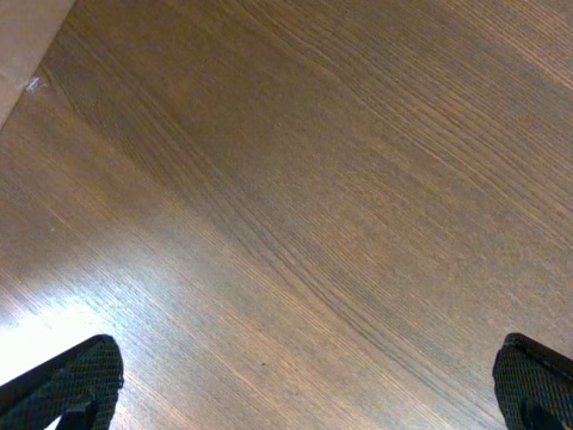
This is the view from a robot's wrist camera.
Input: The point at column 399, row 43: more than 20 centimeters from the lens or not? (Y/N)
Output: Y
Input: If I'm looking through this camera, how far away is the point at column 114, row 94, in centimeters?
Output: 40.2 centimeters
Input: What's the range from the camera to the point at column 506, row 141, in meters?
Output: 0.309 meters
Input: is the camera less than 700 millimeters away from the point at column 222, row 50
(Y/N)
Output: Y
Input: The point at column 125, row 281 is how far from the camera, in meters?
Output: 0.406 meters
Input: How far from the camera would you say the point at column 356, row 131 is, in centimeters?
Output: 34.1 centimeters
